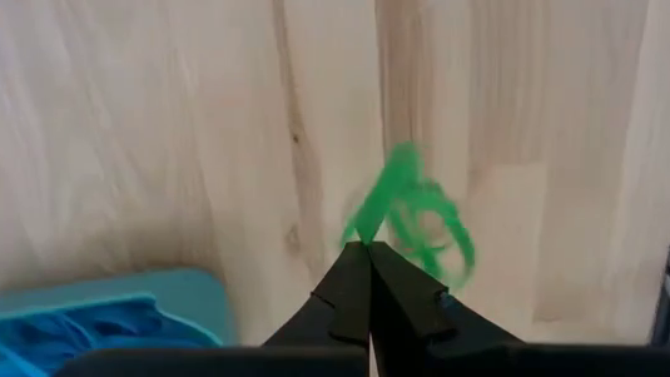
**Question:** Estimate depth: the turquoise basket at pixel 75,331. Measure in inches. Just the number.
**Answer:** 7.6

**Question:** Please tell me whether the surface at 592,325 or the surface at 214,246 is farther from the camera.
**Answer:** surface at 592,325

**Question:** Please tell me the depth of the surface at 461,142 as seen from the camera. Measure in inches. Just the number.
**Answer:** 8.5

